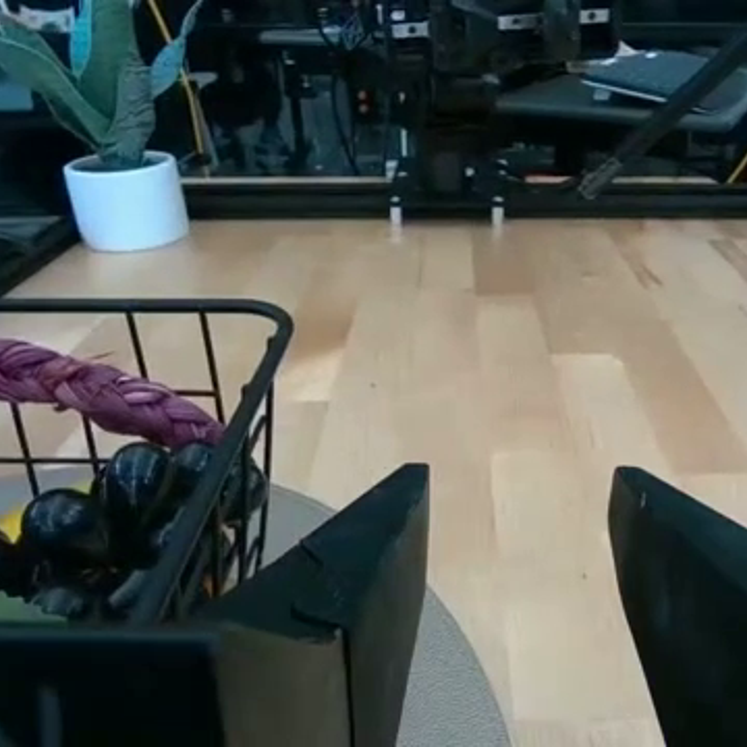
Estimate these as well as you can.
<question>Depth to the white pot, please. (Unit: m)</question>
<answer>about 0.681 metres</answer>
<question>Is the white pot more than 0.3 metres in width?</question>
<answer>no</answer>
